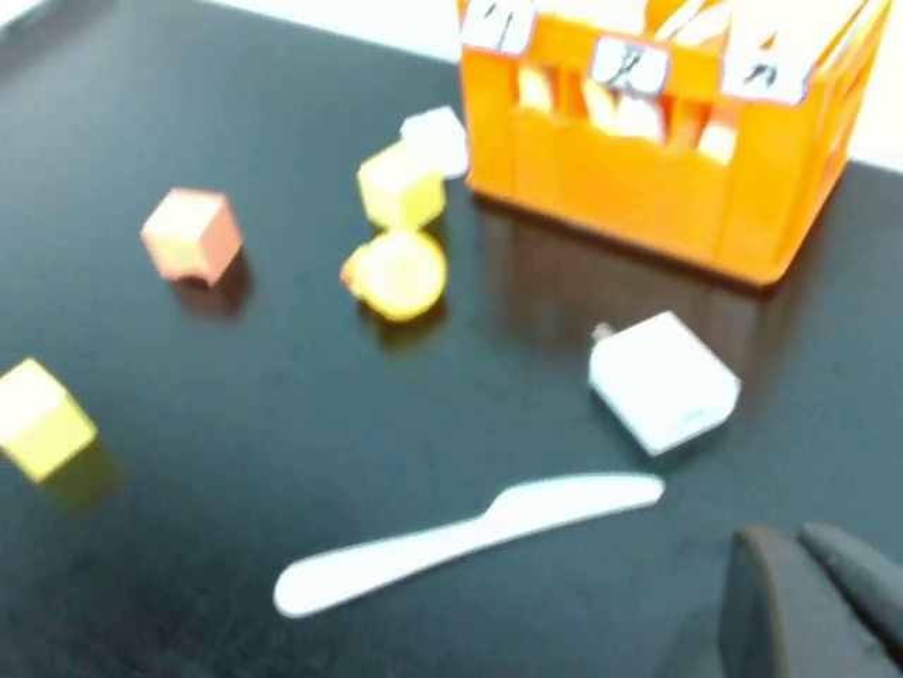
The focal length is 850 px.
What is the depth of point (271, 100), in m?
0.62
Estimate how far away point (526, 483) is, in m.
0.40
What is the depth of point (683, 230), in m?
0.47
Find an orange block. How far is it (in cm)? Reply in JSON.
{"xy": [192, 239], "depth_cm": 48.9}
